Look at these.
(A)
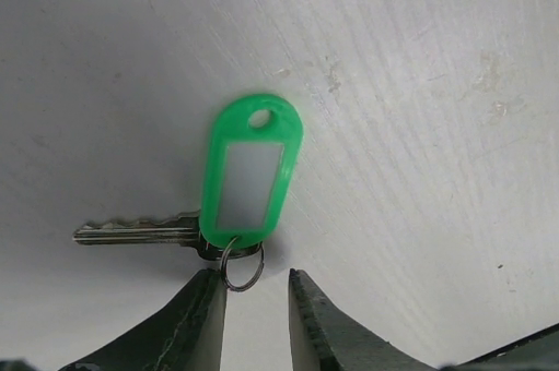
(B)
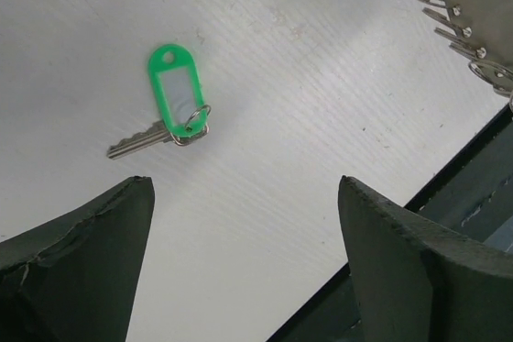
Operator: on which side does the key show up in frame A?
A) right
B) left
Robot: B) left
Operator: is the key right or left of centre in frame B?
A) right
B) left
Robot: B) left
